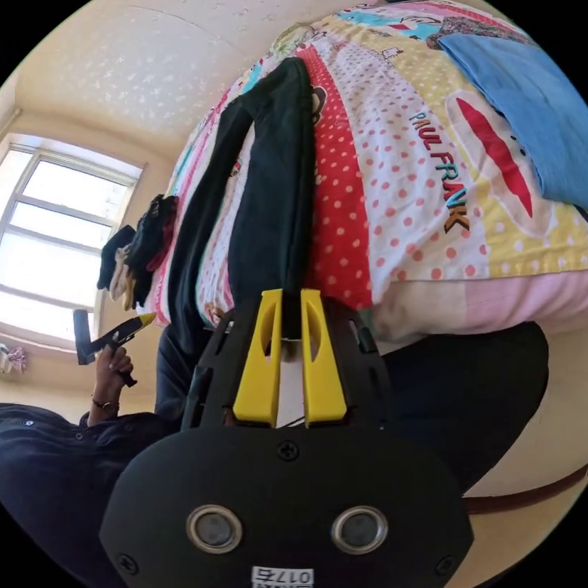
Which would the camera see as farther away: the point at 118,253 or the point at 186,152?
1: the point at 186,152
2: the point at 118,253
Answer:
1: the point at 186,152
I want to know how far the point at 189,424 is from the camera.
1: 53 mm
2: 94 mm
Answer:
1: 53 mm
Which is the closer of the two, the point at 327,211 or the point at 190,285?
1: the point at 327,211
2: the point at 190,285
Answer:
1: the point at 327,211
I'd like the distance from the camera to the point at 179,148.
1: 762 mm
2: 1403 mm
Answer:
2: 1403 mm
Straight-line distance, the point at 382,290 to the point at 179,148?
1: 595 mm
2: 311 mm
3: 1139 mm
4: 2179 mm
Answer:
4: 2179 mm
